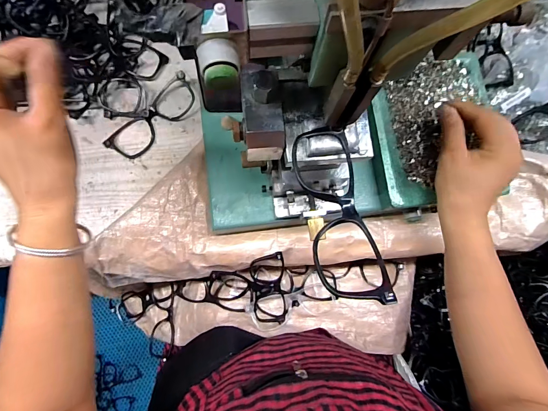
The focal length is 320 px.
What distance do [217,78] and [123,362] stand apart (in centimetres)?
118.6

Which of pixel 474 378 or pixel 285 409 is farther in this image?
pixel 474 378

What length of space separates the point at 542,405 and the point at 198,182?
439mm

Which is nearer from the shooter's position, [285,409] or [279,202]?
[285,409]

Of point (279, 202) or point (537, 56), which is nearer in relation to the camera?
point (279, 202)

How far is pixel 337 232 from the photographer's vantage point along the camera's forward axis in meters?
0.427

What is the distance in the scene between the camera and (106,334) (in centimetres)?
105.8

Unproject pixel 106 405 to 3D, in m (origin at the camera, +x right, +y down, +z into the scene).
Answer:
(-0.543, 0.647, 1.039)

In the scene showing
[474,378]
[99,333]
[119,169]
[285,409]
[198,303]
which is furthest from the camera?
[99,333]

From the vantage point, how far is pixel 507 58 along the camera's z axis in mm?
449

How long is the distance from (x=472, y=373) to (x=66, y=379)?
0.410 metres

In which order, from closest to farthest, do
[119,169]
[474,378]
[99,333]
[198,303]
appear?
[474,378]
[119,169]
[198,303]
[99,333]

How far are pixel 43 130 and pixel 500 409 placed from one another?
0.486 m

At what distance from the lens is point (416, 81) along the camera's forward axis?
0.399 metres

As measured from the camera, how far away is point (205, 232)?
0.420 metres

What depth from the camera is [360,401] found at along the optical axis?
0.267 m

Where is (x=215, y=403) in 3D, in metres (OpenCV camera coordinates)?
(-0.054, 0.181, 0.293)

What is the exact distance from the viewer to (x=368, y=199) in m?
0.403

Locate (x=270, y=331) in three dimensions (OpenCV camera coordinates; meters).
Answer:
(-0.005, 0.185, 0.471)

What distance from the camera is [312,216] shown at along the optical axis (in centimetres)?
35.9

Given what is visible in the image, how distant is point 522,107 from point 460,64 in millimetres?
117

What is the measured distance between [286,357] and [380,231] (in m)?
0.205

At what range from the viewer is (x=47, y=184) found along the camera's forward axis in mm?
244
